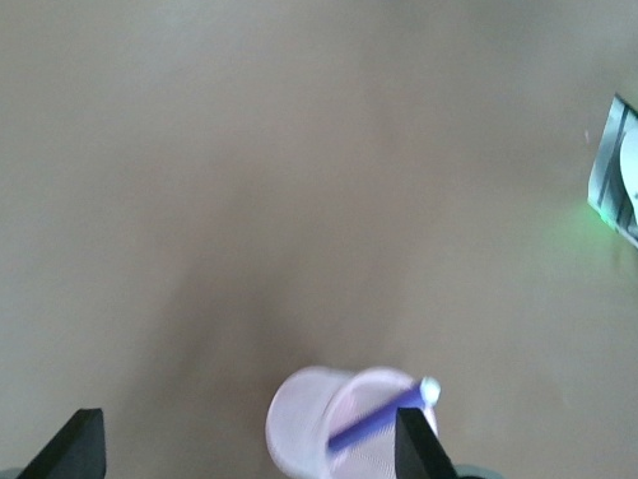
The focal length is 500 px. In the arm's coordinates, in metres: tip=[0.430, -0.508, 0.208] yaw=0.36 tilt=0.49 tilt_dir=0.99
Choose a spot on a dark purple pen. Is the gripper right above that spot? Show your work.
Dark purple pen: pixel (376, 418)
Where the gripper would land: (153, 372)
Offset right in the picture ≈ 0.101 m
Offset up in the picture ≈ -0.020 m
Picture right, in the arm's axes = (cos(yaw), sin(yaw)) = (cos(0.36), sin(0.36)) = (0.936, 0.352)
Picture up, in the arm's axes = (-sin(yaw), cos(yaw)) = (-0.352, 0.936)
Move = offset right · picture right + offset up · picture up = 0.101 · (0.936, 0.352) + (-0.020) · (-0.352, 0.936) = (0.102, 0.017) m
Goal = tip + move = (0.430, -0.508) + (0.102, 0.017) = (0.532, -0.491) m
Distance to move = √(0.102² + 0.017²) = 0.103 m
Lined up (within 0.02 m)? 0.103 ≥ 0.02, so no
